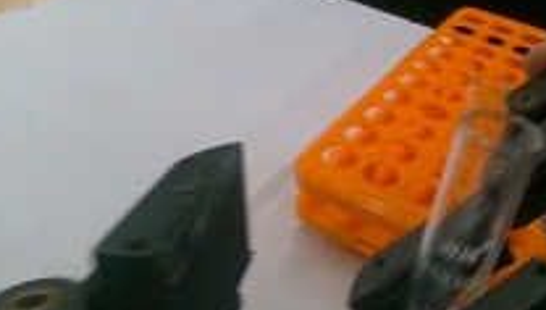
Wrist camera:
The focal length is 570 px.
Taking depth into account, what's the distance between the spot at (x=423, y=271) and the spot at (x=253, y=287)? About 17.2 centimeters.
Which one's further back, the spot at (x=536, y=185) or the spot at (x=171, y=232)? The spot at (x=536, y=185).
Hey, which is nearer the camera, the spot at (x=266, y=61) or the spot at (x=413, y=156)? The spot at (x=413, y=156).
